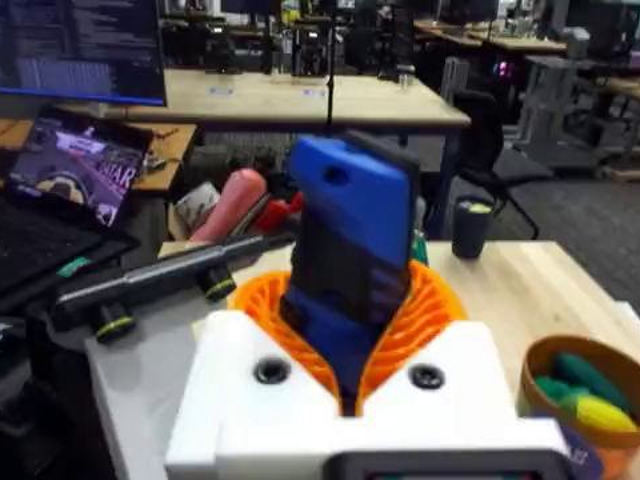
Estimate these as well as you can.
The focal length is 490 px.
Q1. Depth of the spot at (x=607, y=67) from the viewer? Roughly is fine.
A1. around 3.5 m

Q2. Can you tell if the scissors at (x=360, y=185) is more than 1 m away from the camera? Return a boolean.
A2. not in frame

Q3. Is the spot at (x=552, y=210) located more distant from the camera compared to the spot at (x=492, y=287)? Return a boolean.
A3. true

Q4. Estimate depth: the bucket at (x=594, y=387). Roughly is fine.
A4. around 0.5 m

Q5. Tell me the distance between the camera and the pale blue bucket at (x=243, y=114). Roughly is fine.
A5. not in the image

